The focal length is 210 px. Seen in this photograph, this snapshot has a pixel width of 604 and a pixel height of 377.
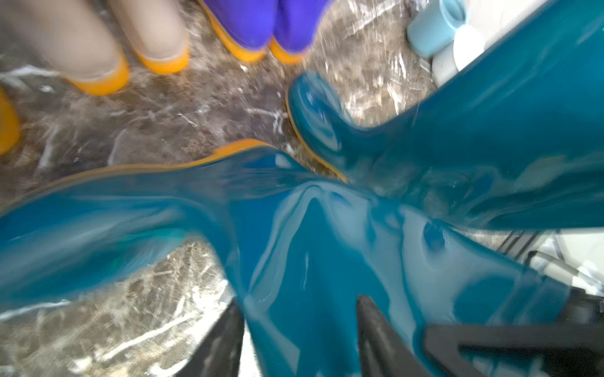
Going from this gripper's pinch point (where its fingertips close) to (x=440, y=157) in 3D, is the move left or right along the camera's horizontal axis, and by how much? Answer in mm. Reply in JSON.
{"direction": "right", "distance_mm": 127}

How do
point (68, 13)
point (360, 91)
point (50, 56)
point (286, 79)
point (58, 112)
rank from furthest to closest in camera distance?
point (360, 91) → point (286, 79) → point (58, 112) → point (50, 56) → point (68, 13)

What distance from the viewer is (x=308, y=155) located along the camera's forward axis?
31.4 centimetres

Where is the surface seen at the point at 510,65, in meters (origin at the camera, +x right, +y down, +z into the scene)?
(0.138, -0.076, 0.138)

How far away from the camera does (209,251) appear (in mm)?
251

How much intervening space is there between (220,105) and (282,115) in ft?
0.275

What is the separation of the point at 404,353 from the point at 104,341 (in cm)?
28.2

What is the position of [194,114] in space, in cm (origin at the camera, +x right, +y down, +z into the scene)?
(-13.1, -8.6, 26.3)

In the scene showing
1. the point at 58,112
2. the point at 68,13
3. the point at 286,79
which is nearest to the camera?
the point at 68,13

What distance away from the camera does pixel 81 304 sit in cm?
20.4

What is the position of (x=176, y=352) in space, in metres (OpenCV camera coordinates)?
(-0.133, 0.166, 0.227)

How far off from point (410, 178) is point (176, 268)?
0.270 metres

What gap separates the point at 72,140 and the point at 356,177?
31.4 centimetres

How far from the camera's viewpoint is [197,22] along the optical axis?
279mm

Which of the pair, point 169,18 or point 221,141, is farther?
point 221,141

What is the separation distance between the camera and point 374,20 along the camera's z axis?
40.1 cm

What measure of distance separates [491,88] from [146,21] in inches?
11.11

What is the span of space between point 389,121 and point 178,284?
0.932 ft

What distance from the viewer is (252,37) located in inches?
10.14

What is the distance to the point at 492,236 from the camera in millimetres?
450

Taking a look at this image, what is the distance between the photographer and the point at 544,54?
12.6 centimetres

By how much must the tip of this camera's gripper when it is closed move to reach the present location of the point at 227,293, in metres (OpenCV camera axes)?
(-0.086, 0.068, 0.156)

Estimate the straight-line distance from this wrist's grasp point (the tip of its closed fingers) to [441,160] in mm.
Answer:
176

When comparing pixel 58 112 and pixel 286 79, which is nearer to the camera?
pixel 58 112

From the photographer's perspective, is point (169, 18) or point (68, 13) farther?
point (169, 18)

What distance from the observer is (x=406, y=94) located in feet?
1.334

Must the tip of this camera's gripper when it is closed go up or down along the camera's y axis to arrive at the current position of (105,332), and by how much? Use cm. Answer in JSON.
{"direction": "down", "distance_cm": 8.4}
